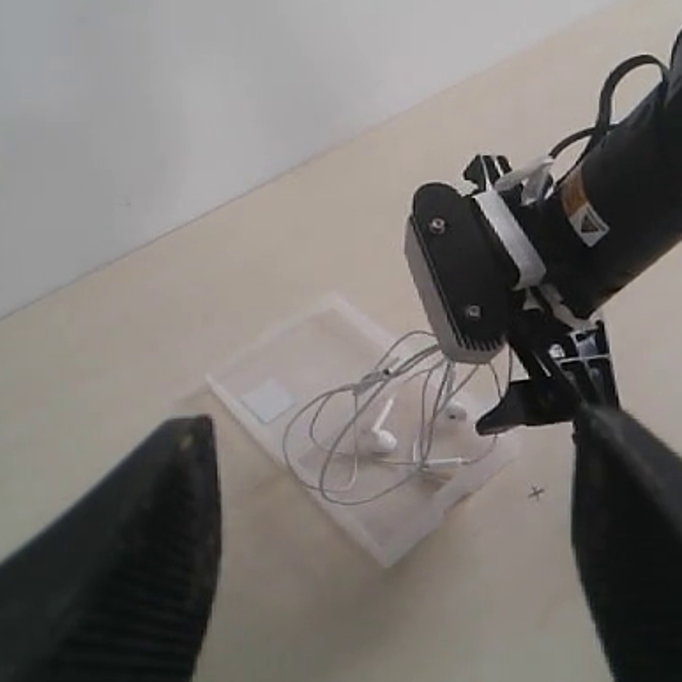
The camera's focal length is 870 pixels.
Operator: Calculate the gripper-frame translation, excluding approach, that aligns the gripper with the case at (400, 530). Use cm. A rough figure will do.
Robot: 1cm right, 25cm down
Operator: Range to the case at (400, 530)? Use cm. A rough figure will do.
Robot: 49cm
